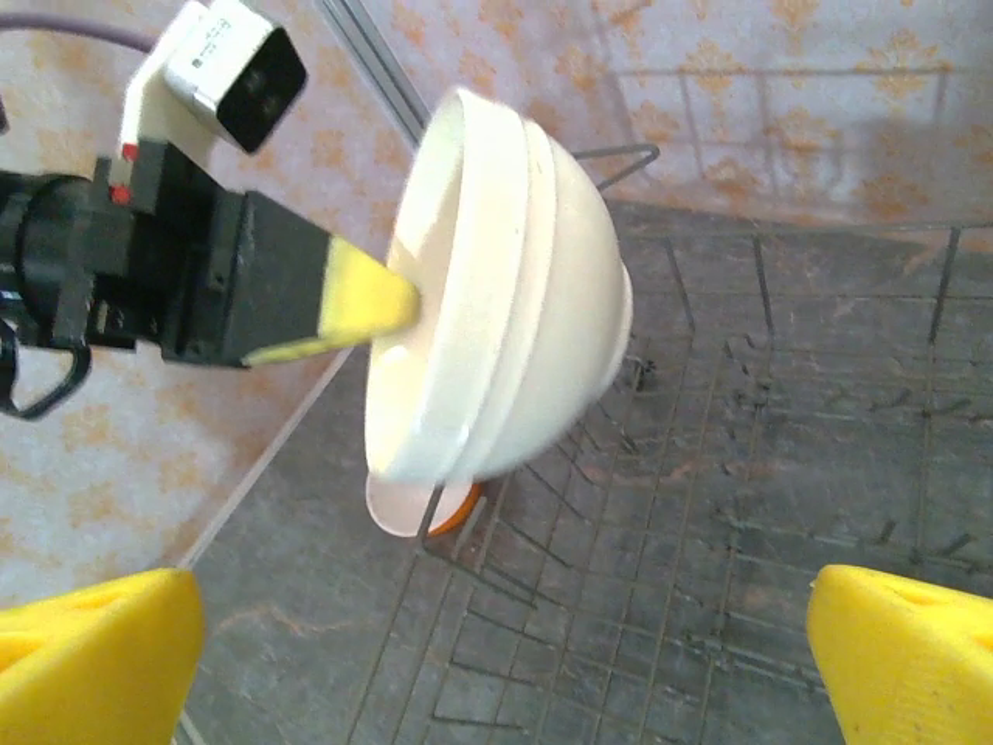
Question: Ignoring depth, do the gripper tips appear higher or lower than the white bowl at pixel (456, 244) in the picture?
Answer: Lower.

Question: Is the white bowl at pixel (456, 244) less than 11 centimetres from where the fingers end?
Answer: Yes.

